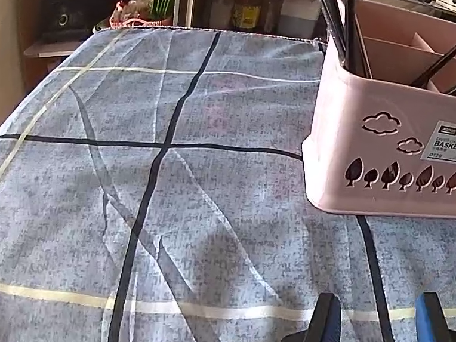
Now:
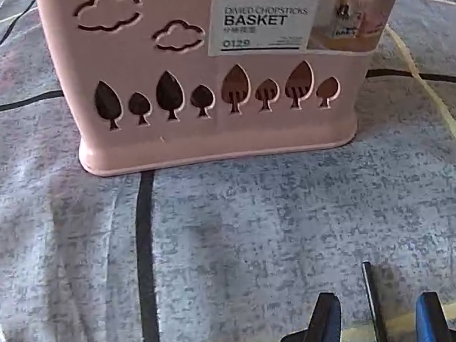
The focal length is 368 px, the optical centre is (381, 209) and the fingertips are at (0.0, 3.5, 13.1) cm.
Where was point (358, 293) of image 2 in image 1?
out of view
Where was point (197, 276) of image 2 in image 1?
[405, 271]
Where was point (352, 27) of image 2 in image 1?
out of view
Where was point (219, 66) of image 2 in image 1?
[422, 165]
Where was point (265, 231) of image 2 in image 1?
[436, 255]
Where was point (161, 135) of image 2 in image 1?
[374, 196]
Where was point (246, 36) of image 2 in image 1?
[441, 152]
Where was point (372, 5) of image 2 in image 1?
out of view
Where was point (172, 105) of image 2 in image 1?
[388, 180]
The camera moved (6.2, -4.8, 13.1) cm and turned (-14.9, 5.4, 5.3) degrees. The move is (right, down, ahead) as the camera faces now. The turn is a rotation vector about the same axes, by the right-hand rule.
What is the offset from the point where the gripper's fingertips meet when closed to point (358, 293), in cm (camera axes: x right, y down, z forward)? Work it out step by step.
Match in image 1: out of view, so can't triangulate
Depth by eye ≈ 14.1 cm
Right of the camera = (x − centre x) × depth / focal length = (358 − 381) × 14.1 / 368 = -0.9 cm
Down from the camera = (y − centre y) × depth / focal length = (293 − 209) × 14.1 / 368 = 3.2 cm
From the fingertips = (right, down, depth) − fingertips = (-0.9, 3.2, 14.1) − (0.0, 3.5, 13.1) = (-0.9, -0.3, 1.0) cm
Is that point where the fingertips would close? maybe
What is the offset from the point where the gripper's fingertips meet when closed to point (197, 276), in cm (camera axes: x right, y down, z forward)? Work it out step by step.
Match in image 1: (405, 271)
Lens distortion: too large to triangulate
Depth by eye ≈ 12.3 cm
Right of the camera ≈ -6.8 cm
Down from the camera ≈ 2.5 cm
From the fingertips = (right, down, depth) − fingertips = (-6.8, 2.5, 12.3) − (0.0, 3.5, 13.1) = (-6.8, -1.0, -0.8) cm
Is that point where the fingertips would close? no
